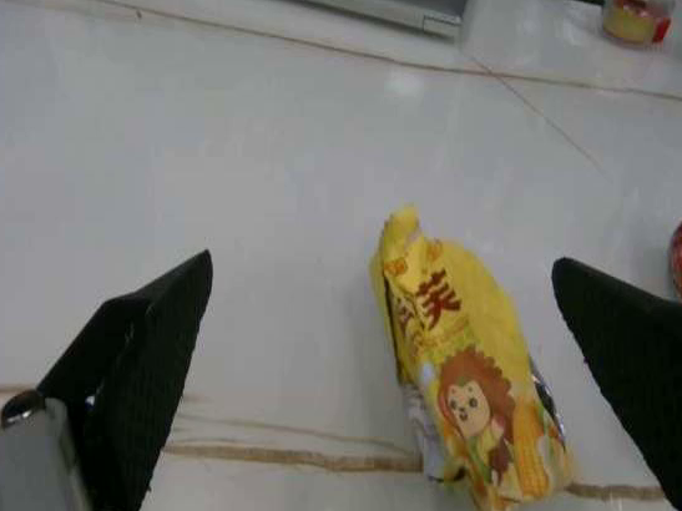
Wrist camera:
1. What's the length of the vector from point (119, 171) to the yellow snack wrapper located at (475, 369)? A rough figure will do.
241 mm
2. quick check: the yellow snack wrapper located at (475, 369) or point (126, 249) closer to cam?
the yellow snack wrapper located at (475, 369)
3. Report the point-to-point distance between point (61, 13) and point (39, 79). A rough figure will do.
104 mm
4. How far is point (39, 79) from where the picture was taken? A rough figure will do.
327 mm
